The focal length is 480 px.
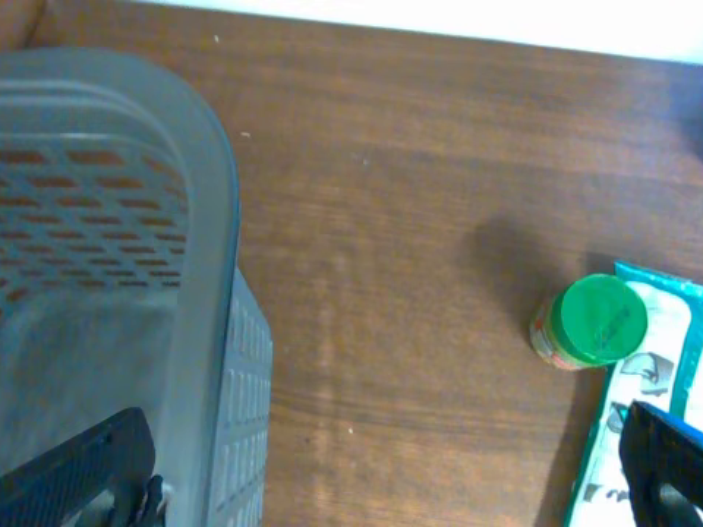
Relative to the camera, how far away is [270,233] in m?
0.468

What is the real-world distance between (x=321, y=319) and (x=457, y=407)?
0.144 meters

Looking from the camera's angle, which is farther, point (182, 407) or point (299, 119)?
point (299, 119)

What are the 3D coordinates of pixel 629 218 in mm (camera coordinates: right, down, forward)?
(275, -44, 448)

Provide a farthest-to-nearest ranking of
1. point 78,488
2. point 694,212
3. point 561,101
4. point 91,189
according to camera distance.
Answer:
1. point 561,101
2. point 694,212
3. point 91,189
4. point 78,488

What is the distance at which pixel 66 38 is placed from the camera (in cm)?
55.3

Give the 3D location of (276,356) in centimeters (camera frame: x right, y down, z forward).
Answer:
(-6.6, 8.3, 43.3)

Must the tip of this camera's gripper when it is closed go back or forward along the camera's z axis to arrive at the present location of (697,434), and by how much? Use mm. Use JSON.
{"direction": "back", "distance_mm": 21}

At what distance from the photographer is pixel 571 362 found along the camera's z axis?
367 millimetres

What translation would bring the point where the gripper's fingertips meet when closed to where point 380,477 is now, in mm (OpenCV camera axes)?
(18, 146, 302)

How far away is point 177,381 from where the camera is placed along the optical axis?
155 millimetres

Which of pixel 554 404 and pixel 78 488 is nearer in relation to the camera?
pixel 78 488

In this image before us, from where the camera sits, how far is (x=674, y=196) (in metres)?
0.451

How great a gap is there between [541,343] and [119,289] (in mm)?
365

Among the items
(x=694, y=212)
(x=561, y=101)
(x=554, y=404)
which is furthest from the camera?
(x=561, y=101)

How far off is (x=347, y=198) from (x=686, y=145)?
0.357 m

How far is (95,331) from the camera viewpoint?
43.0 cm

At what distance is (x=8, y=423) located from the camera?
0.410 m

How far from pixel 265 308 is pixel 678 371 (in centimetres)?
36.5

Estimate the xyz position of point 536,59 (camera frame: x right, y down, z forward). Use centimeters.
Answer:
(20.5, -22.6, 50.8)

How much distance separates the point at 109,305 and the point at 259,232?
0.146 metres

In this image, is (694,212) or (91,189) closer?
(91,189)

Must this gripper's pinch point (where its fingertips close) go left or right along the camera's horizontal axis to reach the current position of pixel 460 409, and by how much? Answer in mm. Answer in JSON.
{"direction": "right", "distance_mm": 89}

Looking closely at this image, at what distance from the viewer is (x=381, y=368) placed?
0.423 meters

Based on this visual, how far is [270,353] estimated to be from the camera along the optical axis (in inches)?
15.85

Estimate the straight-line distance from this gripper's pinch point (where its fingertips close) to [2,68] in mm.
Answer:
205

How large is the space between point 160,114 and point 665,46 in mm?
534
